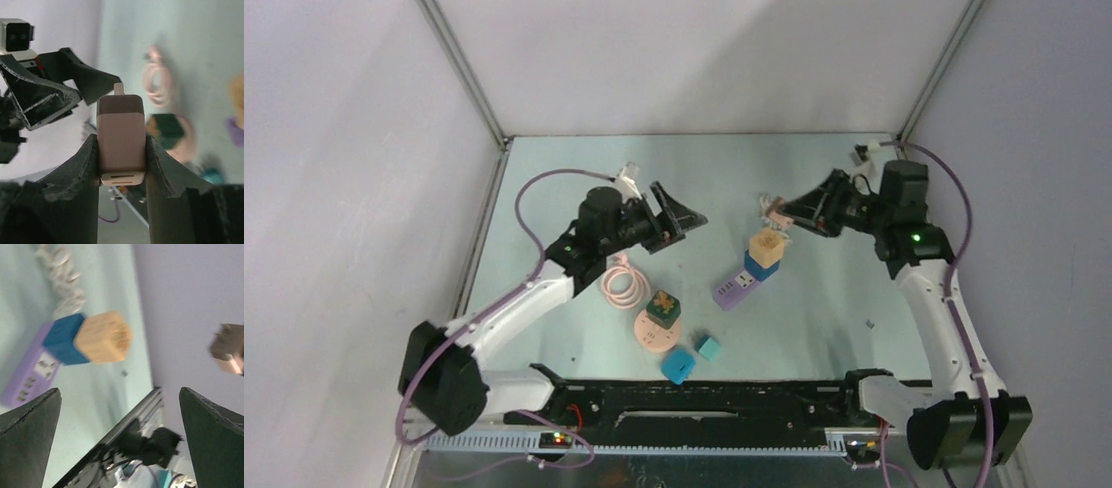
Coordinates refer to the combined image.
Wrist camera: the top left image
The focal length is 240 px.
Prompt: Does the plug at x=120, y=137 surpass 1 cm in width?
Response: Yes.

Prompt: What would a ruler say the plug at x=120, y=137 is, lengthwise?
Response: Roughly 6 cm.

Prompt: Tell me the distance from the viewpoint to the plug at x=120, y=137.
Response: Roughly 13 cm.

